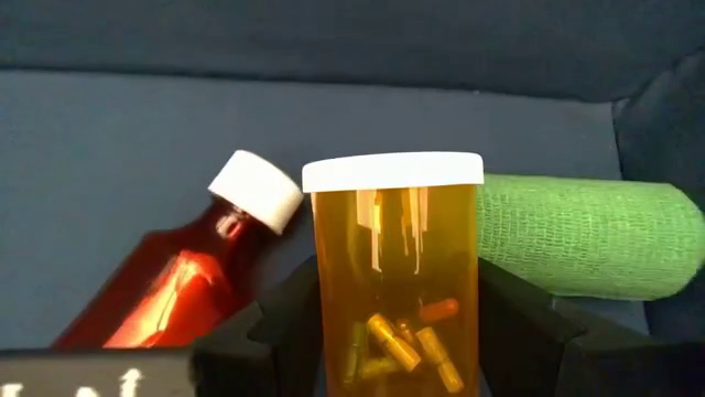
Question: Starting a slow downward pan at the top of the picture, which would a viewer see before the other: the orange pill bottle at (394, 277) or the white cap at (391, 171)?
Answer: the white cap

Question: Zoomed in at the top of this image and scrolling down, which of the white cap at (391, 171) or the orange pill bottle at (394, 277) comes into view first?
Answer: the white cap

